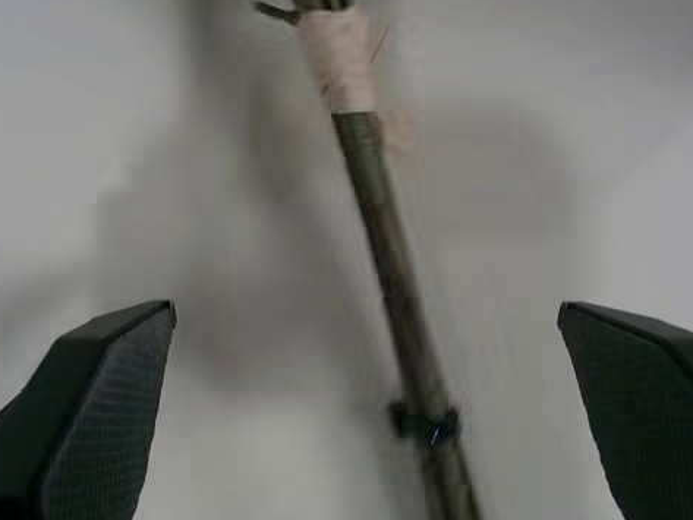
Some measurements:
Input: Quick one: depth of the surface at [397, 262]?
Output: around 124 mm
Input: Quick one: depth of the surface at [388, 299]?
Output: around 124 mm
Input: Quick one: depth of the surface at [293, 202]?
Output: around 144 mm
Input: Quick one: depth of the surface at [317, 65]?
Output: around 125 mm
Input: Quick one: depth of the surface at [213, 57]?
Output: around 148 mm
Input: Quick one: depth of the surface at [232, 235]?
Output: around 144 mm
